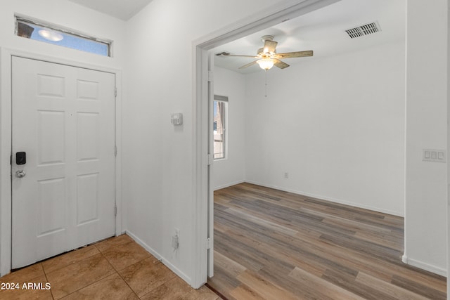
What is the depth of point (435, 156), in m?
2.08
